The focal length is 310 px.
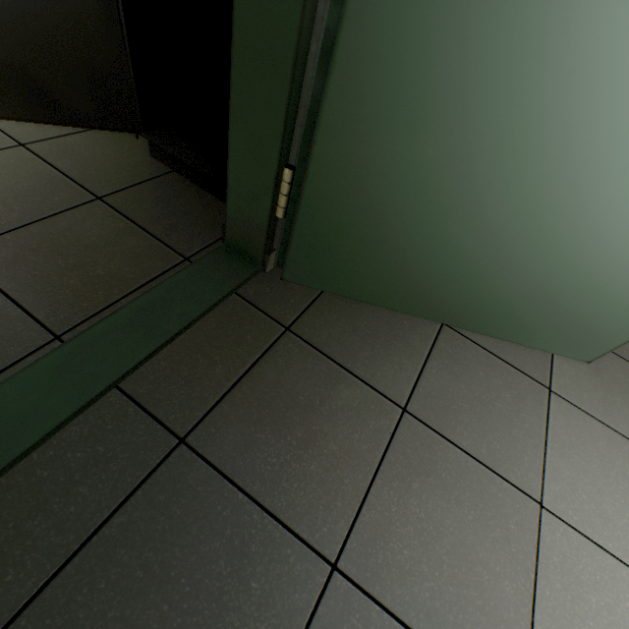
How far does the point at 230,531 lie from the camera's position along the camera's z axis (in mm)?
764

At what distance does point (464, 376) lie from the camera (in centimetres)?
124

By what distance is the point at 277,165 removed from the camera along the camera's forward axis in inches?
38.1

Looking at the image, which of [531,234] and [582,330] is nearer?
[531,234]

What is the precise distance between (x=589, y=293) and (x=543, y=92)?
2.47 ft

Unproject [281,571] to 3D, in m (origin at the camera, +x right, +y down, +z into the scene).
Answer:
(-0.08, 0.61, 0.74)

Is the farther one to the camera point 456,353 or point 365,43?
point 456,353

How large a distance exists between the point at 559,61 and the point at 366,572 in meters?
1.25

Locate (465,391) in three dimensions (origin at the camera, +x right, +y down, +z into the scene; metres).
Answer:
(0.57, 0.29, 1.20)

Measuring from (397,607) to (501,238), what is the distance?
1056 mm

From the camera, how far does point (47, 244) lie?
44.8 inches

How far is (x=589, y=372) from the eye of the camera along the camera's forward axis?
4.70 ft

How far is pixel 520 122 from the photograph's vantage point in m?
0.76

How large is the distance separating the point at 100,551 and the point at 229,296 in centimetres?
79

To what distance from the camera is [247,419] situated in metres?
0.94

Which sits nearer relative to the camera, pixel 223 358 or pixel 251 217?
pixel 223 358

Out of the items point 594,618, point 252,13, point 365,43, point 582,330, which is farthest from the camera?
point 582,330

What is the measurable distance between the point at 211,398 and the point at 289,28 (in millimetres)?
974

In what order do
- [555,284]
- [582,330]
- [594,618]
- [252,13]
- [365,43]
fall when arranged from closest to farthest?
[365,43] → [252,13] → [594,618] → [555,284] → [582,330]

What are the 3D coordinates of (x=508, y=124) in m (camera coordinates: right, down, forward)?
(0.47, -0.46, 0.77)

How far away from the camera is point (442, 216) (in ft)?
3.19

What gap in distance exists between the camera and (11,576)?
634 millimetres

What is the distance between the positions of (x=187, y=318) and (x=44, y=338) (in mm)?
397
